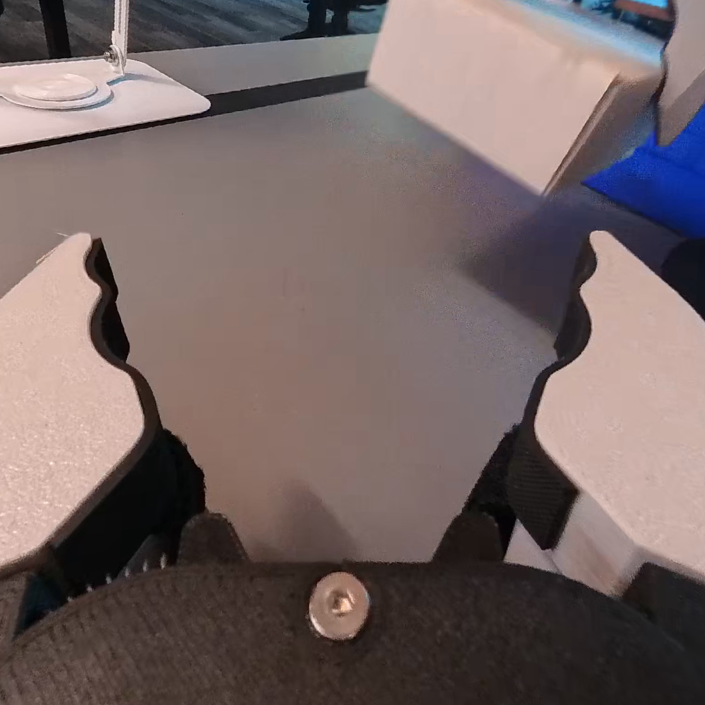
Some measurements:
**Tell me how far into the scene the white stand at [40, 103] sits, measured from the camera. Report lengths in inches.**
14.9 inches

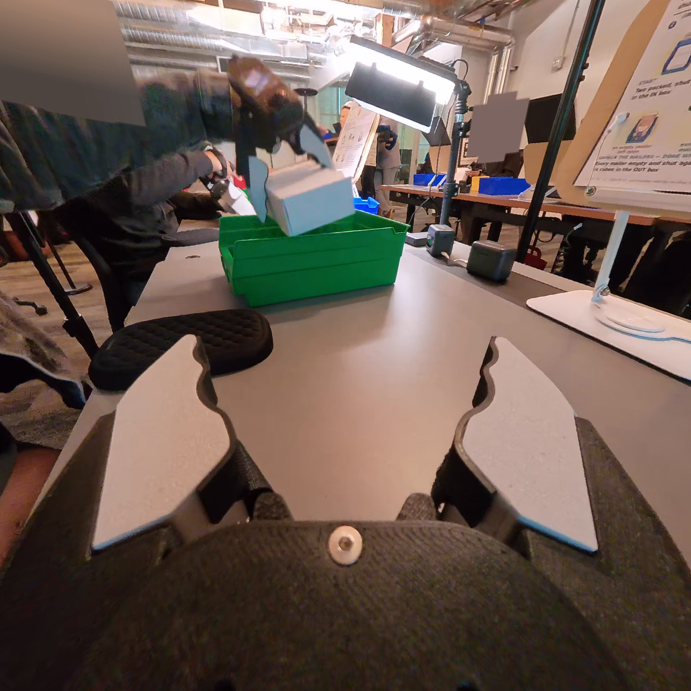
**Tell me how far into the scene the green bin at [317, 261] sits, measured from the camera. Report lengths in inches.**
17.6 inches

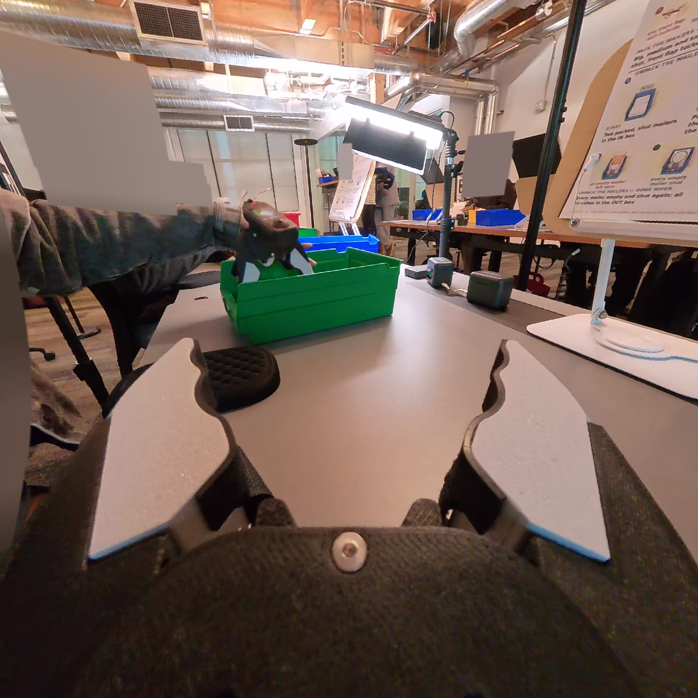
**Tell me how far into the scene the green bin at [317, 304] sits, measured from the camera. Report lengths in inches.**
18.8 inches

